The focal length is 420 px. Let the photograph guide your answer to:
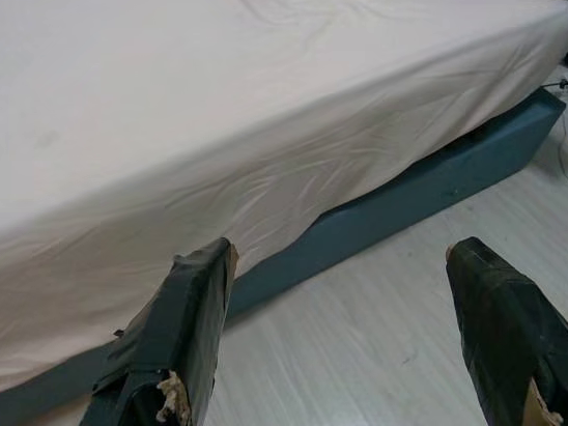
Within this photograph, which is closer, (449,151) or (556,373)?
(556,373)

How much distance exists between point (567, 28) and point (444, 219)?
42.5 centimetres

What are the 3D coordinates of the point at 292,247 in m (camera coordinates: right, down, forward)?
(0.015, 0.059, 0.736)

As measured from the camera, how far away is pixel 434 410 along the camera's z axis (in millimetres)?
696

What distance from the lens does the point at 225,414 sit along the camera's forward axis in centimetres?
72.3

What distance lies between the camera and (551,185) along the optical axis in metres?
0.958

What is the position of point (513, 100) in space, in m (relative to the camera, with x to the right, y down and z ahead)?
(0.406, -0.200, 0.722)

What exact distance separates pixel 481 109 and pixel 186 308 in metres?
0.730

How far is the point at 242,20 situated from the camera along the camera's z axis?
65.3cm

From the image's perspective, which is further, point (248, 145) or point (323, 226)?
point (323, 226)

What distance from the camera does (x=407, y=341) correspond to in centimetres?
76.9

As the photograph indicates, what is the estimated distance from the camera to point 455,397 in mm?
704

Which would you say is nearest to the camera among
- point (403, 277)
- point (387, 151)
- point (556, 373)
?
point (556, 373)

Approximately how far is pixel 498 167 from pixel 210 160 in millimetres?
668

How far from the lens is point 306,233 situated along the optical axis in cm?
72.0

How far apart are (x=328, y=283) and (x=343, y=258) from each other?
6.4cm

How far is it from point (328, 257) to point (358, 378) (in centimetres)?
22.9

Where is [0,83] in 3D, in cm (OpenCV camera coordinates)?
(-39.8, -18.2, 60.0)

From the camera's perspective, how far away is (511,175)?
0.976 m

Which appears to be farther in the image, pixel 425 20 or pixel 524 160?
pixel 524 160

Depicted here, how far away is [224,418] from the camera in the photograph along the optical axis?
28.33 inches

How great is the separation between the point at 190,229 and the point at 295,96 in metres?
0.226

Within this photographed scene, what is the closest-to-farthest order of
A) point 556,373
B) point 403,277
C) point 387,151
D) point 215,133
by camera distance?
point 556,373 → point 215,133 → point 387,151 → point 403,277
